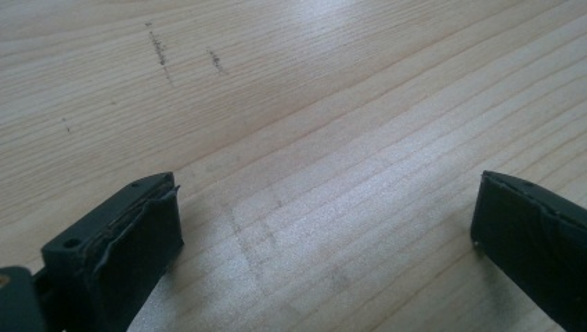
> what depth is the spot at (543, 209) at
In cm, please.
6.4 cm.
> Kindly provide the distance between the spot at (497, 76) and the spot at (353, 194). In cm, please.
8.4 cm.
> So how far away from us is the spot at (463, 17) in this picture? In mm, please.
143 mm.
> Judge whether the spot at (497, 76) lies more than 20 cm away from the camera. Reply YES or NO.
NO.
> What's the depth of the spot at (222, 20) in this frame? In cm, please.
14.3 cm.
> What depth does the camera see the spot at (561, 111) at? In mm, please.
118 mm.
